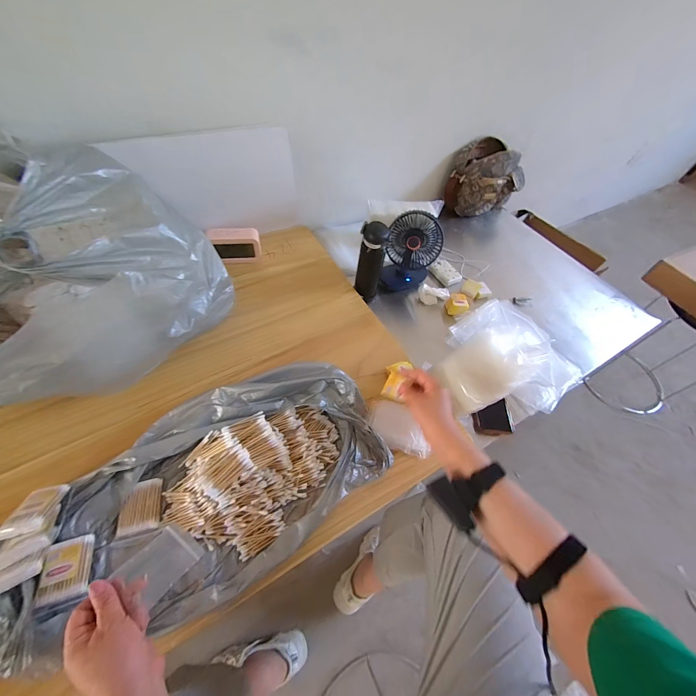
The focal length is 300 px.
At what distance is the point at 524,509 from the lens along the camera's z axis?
383mm

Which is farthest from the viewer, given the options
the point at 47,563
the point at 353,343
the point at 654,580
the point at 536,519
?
the point at 654,580

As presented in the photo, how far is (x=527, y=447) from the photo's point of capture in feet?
3.698

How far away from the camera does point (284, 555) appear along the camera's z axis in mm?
466

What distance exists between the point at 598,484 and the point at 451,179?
4.059ft

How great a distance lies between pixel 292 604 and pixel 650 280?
1579 millimetres

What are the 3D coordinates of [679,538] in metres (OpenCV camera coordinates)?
(1.140, 0.655, 1.047)

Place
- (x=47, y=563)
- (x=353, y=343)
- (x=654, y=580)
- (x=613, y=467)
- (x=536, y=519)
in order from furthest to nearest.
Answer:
(x=613, y=467), (x=654, y=580), (x=353, y=343), (x=47, y=563), (x=536, y=519)

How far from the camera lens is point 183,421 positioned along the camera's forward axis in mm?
535

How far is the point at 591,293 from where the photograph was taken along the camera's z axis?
1057 millimetres

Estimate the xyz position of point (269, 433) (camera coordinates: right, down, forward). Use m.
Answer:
(-0.130, 0.142, 0.504)

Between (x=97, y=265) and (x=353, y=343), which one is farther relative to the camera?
(x=353, y=343)

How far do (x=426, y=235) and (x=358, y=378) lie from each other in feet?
1.446

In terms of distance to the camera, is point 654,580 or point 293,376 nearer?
point 293,376

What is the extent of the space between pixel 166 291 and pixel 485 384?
22.12 inches

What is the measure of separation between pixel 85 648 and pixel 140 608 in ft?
0.159

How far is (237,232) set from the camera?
2.541 ft

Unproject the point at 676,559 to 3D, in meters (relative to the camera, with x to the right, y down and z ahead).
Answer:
(1.081, 0.696, 1.002)

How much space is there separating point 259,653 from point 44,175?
1.002 m

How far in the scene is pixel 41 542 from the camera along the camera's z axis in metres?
0.421

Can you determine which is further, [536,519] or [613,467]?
[613,467]

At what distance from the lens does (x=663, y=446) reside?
122.1 cm

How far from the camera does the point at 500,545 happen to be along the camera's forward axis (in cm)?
37.4
